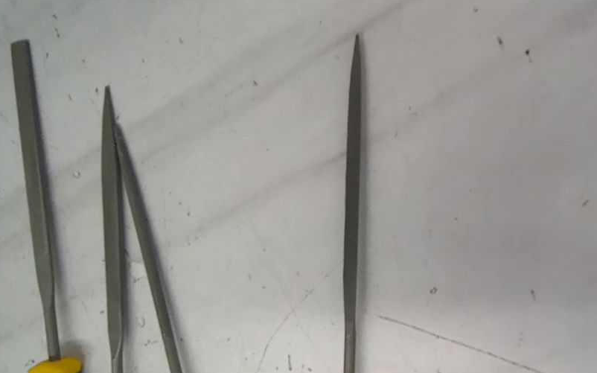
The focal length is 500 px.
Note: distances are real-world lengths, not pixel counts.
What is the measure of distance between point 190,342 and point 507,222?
125 mm

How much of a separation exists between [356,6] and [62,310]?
0.526 feet

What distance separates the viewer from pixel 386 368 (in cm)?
16.8

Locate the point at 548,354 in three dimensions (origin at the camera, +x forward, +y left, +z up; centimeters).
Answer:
(14.6, -8.1, -5.1)

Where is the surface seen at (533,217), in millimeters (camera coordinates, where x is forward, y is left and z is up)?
(149, -75, -9)

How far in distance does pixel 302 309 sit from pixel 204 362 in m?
0.045

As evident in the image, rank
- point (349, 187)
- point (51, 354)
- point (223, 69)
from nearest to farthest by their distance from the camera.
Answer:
point (349, 187) → point (223, 69) → point (51, 354)

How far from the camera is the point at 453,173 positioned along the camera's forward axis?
16.0cm

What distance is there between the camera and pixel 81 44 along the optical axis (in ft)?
0.715

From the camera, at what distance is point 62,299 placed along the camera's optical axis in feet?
0.728

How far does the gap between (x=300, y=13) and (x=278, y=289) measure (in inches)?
3.57

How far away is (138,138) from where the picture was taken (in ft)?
0.682

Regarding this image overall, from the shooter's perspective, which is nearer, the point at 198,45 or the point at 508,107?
the point at 508,107

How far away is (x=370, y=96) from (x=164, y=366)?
12.4 centimetres

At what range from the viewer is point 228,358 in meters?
0.192

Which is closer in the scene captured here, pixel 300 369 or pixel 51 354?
pixel 300 369

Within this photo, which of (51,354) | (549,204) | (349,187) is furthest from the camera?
(51,354)

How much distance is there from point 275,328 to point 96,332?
0.253 feet

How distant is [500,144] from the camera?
154mm

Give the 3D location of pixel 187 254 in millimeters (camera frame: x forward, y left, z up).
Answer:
(199, 39, -25)

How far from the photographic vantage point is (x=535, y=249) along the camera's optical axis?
0.149 metres

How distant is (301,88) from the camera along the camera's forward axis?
18.2 centimetres

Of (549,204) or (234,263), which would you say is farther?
(234,263)
